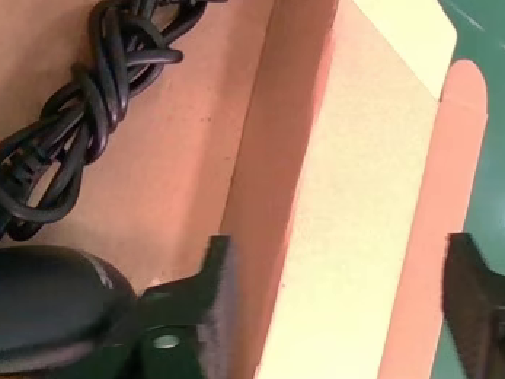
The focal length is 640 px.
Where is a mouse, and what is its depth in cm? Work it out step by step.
Position in the image: (3, 311)
Opposite edges: (1, 250), (18, 372)
Apparent size = √((18 − 1)² + (372 − 250)²) = 123 px
Actual size ≈ 5.1 cm
Distance from the camera = focal length × actual size / apparent size = 640 × 5.1 / 123 = 26.5 cm
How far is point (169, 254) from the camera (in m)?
0.350
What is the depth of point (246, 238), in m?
0.357
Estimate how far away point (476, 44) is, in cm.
150.7
